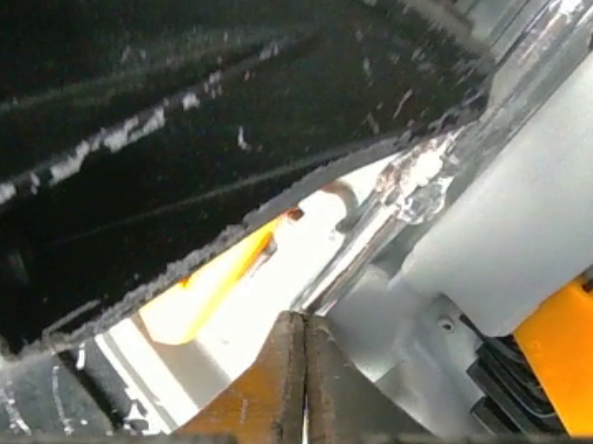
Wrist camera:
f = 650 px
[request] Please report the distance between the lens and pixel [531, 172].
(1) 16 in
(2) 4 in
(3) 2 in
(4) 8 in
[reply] 2
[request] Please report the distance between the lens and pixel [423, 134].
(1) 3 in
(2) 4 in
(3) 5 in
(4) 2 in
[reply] 2
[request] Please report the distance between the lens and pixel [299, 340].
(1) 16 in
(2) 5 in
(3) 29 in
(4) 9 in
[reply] 2
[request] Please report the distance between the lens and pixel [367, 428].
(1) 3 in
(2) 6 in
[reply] 1
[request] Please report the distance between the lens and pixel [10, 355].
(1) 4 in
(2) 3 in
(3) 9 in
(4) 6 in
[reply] 2
